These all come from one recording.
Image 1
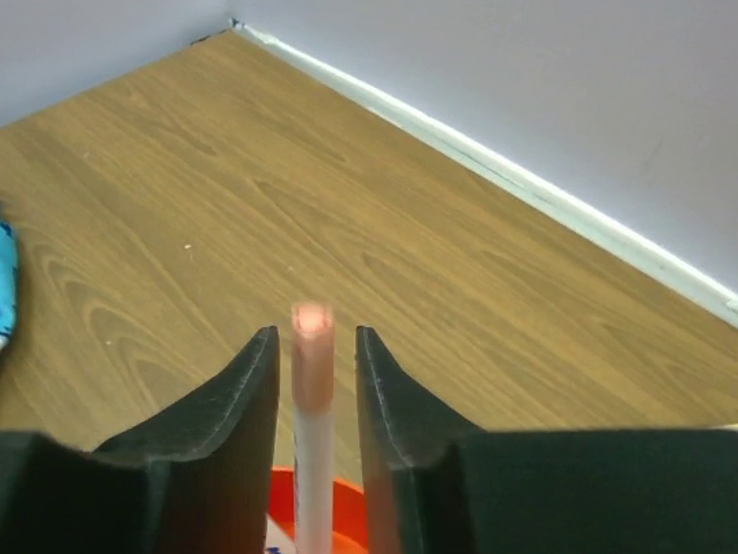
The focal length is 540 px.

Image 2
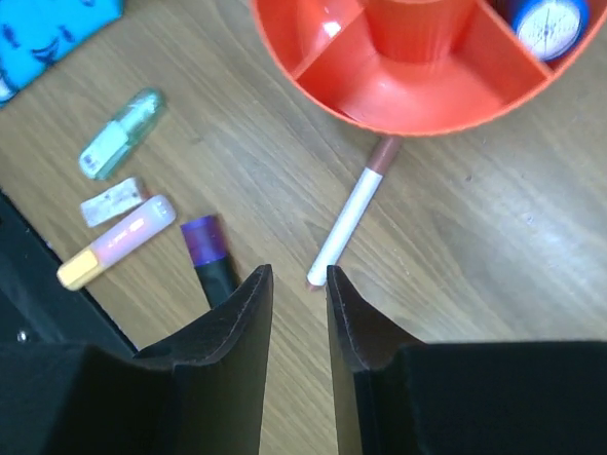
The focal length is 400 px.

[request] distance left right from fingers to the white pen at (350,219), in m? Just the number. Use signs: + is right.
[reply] +0.031
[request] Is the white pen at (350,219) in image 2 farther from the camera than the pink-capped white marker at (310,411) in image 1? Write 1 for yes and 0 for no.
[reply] 1
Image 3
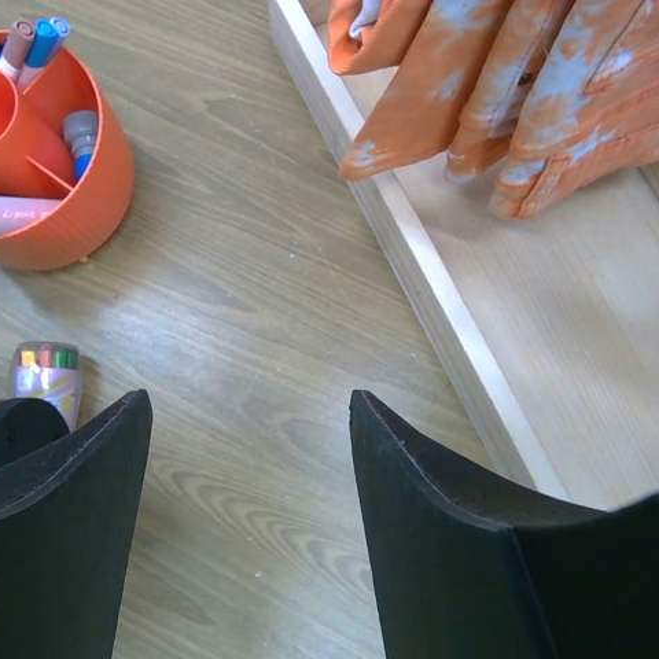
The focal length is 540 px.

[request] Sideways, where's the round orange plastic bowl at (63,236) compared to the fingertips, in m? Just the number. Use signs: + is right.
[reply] -0.131
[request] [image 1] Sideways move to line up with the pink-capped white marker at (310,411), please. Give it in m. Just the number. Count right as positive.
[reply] -0.002
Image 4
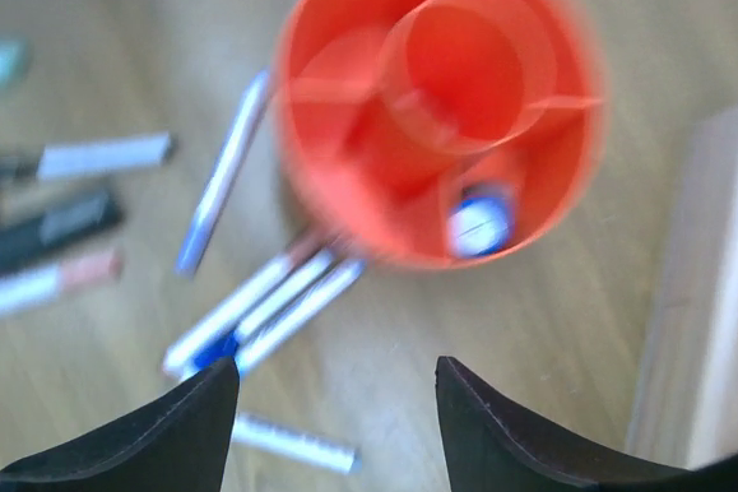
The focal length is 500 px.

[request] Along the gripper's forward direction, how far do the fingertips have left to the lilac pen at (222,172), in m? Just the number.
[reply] 0.158
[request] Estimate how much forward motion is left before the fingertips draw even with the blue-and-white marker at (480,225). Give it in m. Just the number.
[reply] 0.097
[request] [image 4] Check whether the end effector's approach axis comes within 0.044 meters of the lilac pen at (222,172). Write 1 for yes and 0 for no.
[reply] 0
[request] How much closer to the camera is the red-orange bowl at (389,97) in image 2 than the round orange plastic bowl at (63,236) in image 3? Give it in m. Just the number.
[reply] 0.121
